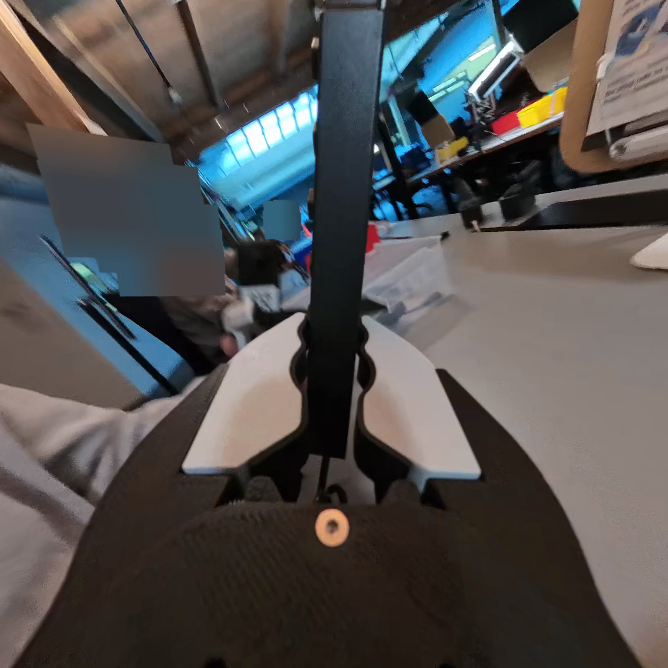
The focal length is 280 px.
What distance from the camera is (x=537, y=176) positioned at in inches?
23.42

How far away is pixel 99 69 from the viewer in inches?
118.78

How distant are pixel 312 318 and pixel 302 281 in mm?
1054

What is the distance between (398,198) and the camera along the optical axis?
4321 mm

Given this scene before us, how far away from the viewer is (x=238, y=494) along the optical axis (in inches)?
2.56

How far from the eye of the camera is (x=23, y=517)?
23.0 centimetres

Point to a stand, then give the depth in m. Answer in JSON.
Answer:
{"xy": [580, 104], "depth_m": 0.301}

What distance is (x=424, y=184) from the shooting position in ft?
9.98

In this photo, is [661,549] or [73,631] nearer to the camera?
[73,631]

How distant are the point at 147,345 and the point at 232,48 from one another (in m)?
4.63

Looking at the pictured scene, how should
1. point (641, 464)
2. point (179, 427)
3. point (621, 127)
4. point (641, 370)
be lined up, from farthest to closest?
point (621, 127) > point (641, 370) > point (641, 464) > point (179, 427)

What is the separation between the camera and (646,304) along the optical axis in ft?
0.91

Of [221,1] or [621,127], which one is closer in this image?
[621,127]

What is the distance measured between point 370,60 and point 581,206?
64.4 cm

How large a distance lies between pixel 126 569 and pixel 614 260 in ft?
1.69

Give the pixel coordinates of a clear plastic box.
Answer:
(405, 275)

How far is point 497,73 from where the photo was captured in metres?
1.70

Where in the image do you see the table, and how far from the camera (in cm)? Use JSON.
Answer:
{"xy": [542, 325], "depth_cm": 32.6}

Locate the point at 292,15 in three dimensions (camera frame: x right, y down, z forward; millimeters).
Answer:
(-618, -4778, 4204)

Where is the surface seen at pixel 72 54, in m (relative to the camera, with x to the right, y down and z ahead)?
(-2.429, -2.604, 2.608)
